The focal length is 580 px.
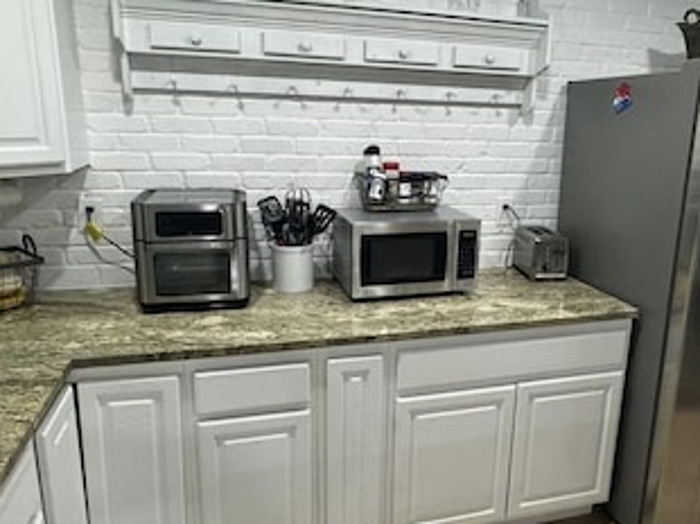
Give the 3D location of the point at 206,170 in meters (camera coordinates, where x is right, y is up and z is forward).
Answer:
(-0.53, 0.35, 2.29)

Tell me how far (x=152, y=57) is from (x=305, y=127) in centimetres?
59

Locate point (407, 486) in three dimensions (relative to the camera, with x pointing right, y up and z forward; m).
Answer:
(0.22, -0.80, 2.02)

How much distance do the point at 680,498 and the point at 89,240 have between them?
2416mm

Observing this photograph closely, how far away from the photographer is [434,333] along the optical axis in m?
1.86

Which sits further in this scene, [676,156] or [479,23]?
[479,23]

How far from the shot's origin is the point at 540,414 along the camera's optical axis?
6.78 ft

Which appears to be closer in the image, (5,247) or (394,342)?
(394,342)

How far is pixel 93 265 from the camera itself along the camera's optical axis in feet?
7.53

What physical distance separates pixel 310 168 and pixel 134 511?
4.42 ft

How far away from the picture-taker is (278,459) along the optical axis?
6.17 ft

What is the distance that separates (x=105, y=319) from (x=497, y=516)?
5.15 feet

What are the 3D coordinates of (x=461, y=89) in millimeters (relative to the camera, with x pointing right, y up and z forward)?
(489, 730, 2402)

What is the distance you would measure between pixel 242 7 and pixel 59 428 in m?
1.45

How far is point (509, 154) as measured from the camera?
8.26ft

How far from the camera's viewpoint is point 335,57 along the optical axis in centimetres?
217

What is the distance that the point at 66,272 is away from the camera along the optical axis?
90.0 inches

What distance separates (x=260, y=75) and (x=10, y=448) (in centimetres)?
151

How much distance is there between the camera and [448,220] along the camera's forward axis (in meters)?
2.05

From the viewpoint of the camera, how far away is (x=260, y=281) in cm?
236

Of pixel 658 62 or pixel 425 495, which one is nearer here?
pixel 425 495
